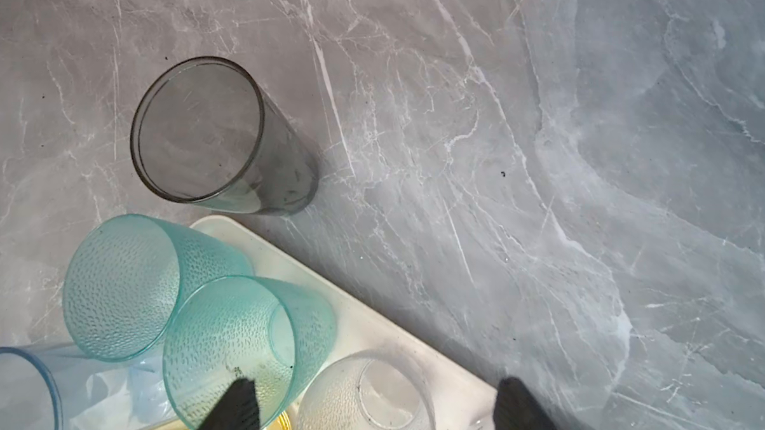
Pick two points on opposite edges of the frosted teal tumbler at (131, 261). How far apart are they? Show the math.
Physical span ≈ 7.3 cm
Endpoints: (102, 223), (172, 315)
Span in pixels = √((172 − 102)² + (315 − 223)²) = 116 px
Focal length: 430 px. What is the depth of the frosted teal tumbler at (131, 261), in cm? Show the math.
Distance = focal length × physical span ÷ span in pixels = 430 × 7.3 ÷ 116 = 27.1 cm
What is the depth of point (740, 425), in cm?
28.4
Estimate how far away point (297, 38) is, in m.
0.41
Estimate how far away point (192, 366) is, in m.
0.23
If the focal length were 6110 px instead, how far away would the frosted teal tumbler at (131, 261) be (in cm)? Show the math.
Distance = focal length × physical span ÷ span in pixels = 6110 × 7.3 ÷ 116 = 384.5 cm
